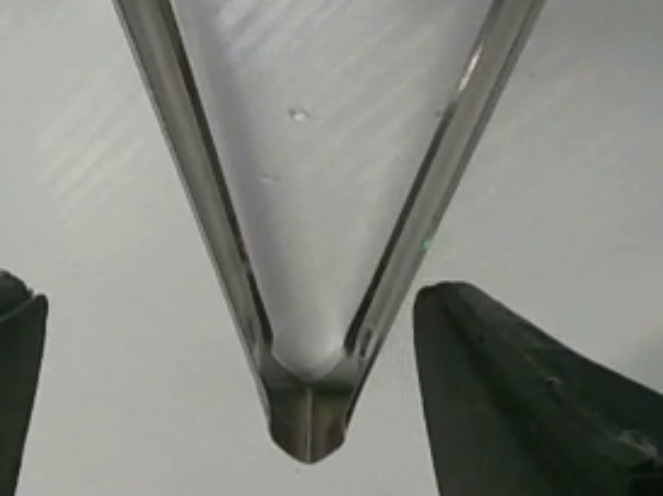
* **measured depth of the spot at (107,419):** 281mm
* **measured depth of the spot at (499,332):** 117mm
* **measured depth of the spot at (318,339):** 249mm
* **measured depth of the spot at (279,354):** 255mm
* **measured depth of the spot at (640,332):** 245mm
* **measured depth of the spot at (359,165):** 204mm
* **estimated depth of the spot at (97,267):** 230mm
